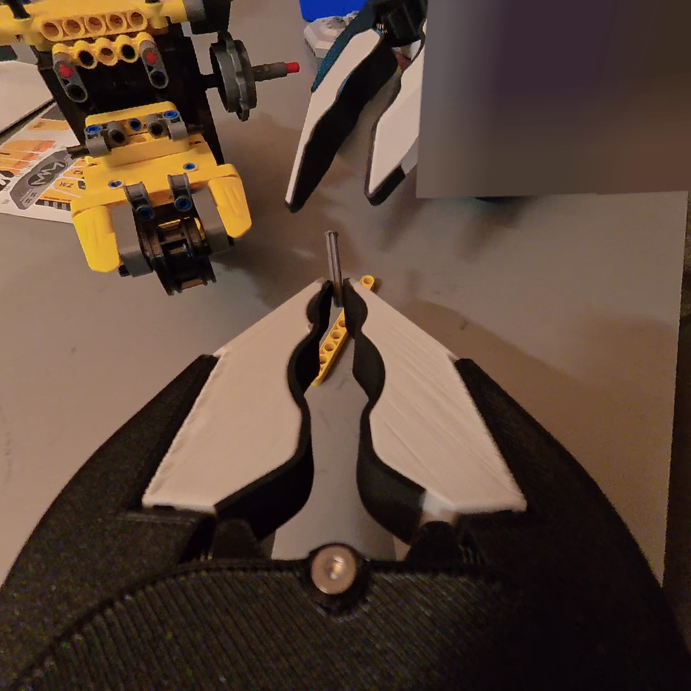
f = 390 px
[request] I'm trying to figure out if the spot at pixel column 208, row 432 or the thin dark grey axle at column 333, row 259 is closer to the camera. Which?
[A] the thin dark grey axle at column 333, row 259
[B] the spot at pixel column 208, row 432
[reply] B
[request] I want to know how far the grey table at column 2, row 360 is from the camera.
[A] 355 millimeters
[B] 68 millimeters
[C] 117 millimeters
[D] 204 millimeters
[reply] D
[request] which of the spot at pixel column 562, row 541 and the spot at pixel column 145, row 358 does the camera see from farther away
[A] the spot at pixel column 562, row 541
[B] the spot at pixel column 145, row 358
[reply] B
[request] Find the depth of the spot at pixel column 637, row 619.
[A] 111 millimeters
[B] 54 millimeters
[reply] B
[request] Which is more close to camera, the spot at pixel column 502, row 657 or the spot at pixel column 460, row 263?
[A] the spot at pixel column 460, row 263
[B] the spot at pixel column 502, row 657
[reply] B
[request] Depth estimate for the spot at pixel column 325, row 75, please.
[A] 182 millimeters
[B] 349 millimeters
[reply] A
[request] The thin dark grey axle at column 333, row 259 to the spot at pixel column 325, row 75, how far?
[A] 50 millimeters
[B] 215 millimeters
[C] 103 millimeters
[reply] C
